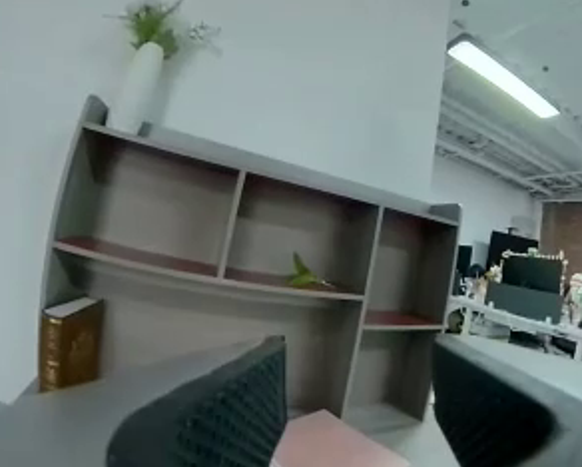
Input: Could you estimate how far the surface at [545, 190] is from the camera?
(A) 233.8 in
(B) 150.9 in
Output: (B)
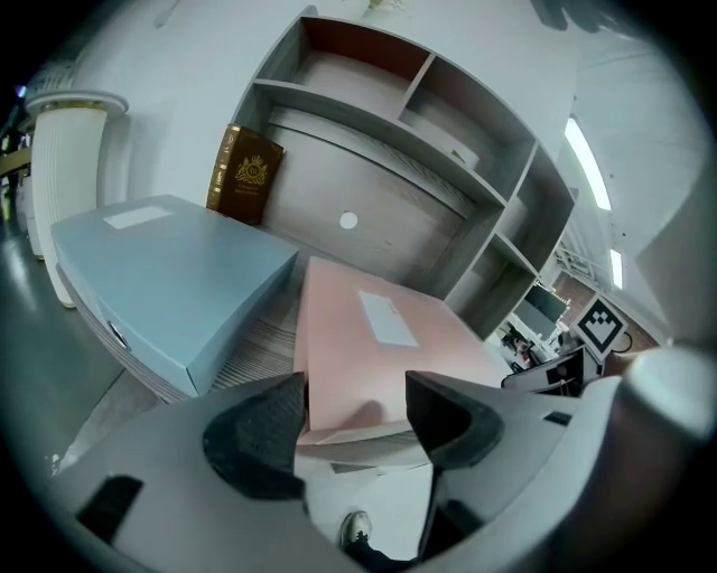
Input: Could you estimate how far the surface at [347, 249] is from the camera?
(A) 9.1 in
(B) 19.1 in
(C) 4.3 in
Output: (B)
